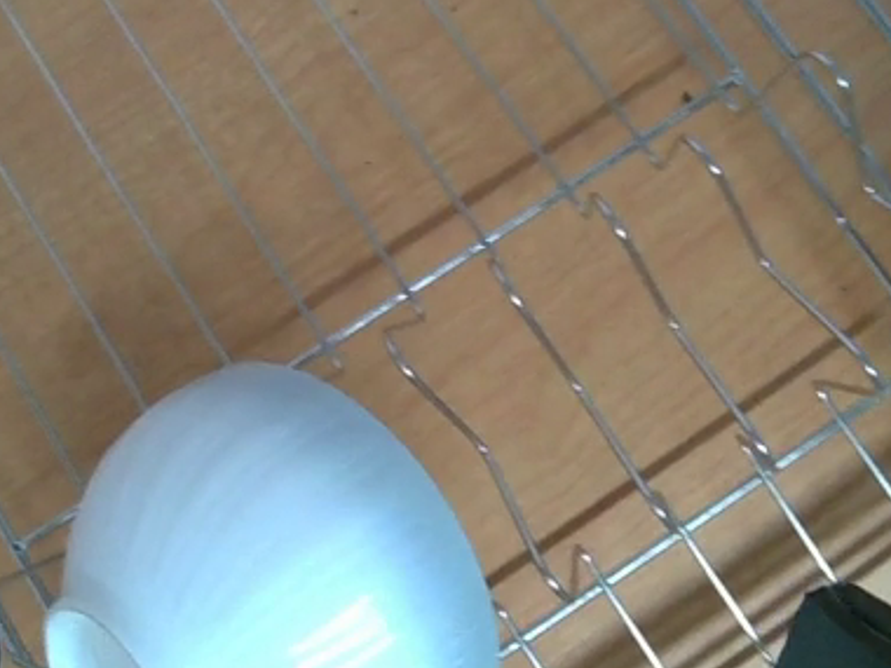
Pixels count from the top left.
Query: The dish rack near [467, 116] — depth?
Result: About 32.7 cm
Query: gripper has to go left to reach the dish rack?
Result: No
